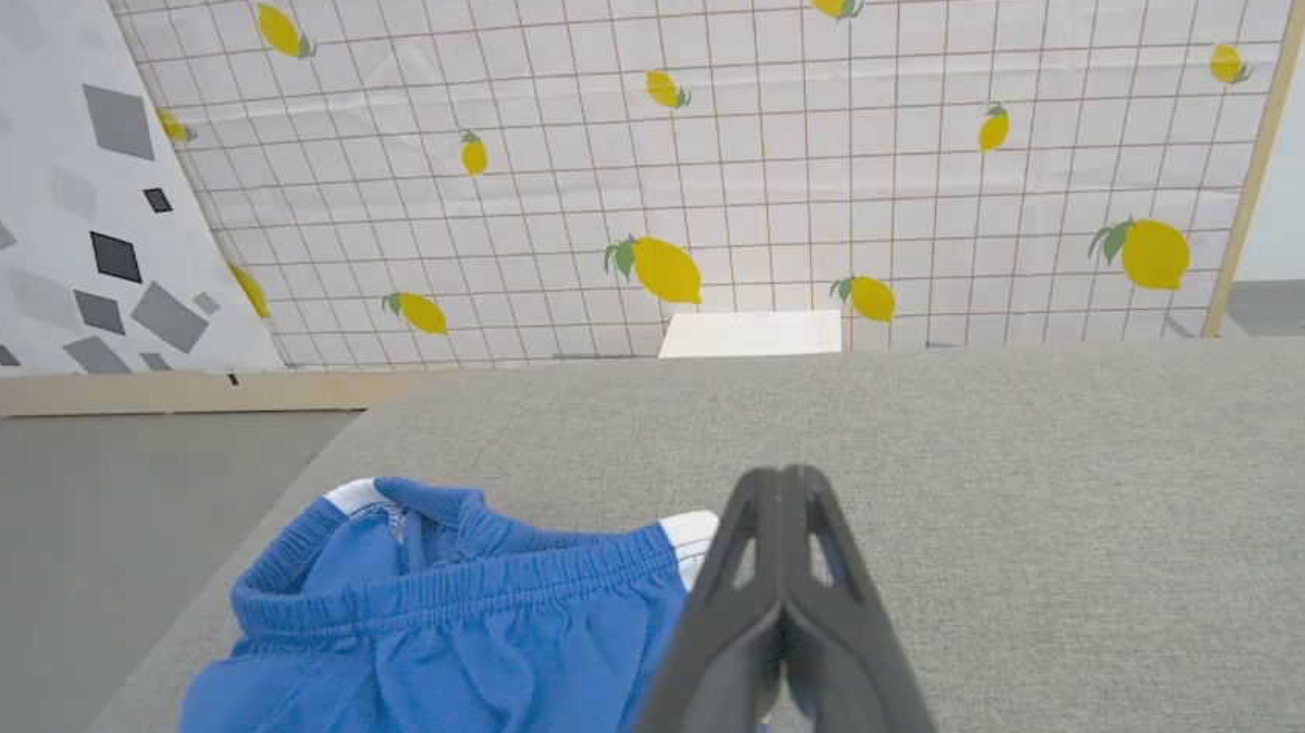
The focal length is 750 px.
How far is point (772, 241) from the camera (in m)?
0.896
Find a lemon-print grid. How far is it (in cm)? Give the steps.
Pixel: (812, 176)
Endpoints: (196, 138), (1253, 138)
Apparent size = 1253 − 196 = 1057 px
True size ≈ 119.2 cm
Depth = focal length × true size / apparent size = 750 × 119.2 / 1057 = 84.6 cm
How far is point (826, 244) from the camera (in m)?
0.894
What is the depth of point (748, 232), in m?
0.894
